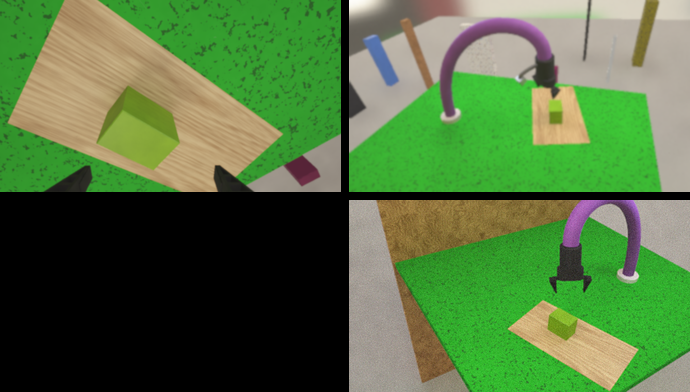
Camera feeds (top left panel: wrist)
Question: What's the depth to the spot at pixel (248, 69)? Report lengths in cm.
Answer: It's roughly 26.3 cm from the lens.

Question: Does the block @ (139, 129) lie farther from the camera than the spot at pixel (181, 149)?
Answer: no

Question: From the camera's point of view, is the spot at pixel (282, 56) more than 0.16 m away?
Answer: yes

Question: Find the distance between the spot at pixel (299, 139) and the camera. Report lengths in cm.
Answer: The depth is 34.1 cm.

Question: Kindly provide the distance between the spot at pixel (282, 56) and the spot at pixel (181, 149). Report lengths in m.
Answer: About 0.216 m apart.

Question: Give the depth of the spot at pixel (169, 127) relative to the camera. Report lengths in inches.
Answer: The spot at pixel (169, 127) sits about 9.1 in away.

